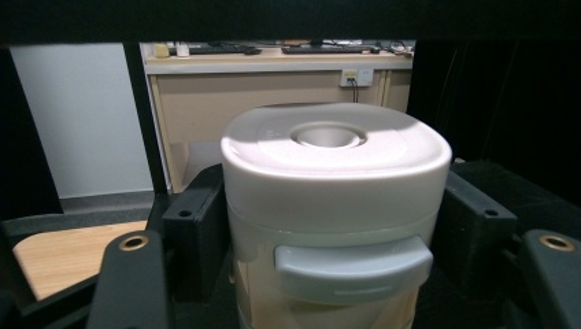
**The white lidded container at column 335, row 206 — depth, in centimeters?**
The depth is 6.4 cm.

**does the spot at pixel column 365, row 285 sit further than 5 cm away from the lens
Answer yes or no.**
yes

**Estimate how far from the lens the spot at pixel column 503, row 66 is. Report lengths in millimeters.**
That's 1304 mm.

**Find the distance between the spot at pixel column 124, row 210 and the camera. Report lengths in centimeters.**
158.8 cm or so.

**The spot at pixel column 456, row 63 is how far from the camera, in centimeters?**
About 128.8 cm from the camera.

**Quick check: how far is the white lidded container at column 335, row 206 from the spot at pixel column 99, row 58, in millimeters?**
They're about 1589 mm apart.

